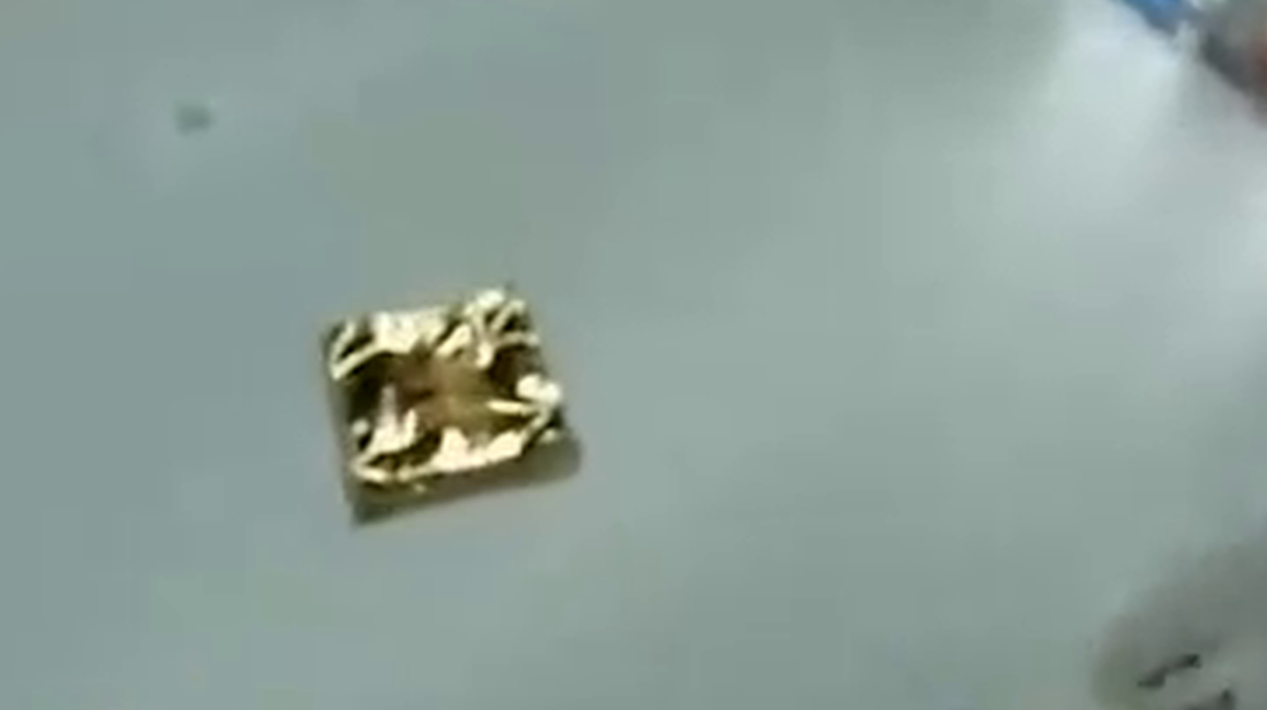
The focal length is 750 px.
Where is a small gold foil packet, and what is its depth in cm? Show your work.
Location: (446, 393)
Edges: (342, 422), (550, 374)
Size in pixels = √((550 - 342)² + (422 - 374)²) = 213 px
Physical size ≈ 6.3 cm
Depth = focal length · physical size / size in pixels = 750 · 6.3 / 213 = 22.2 cm
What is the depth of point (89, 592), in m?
0.174
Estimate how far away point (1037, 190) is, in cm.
32.0
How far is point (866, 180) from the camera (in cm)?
29.8
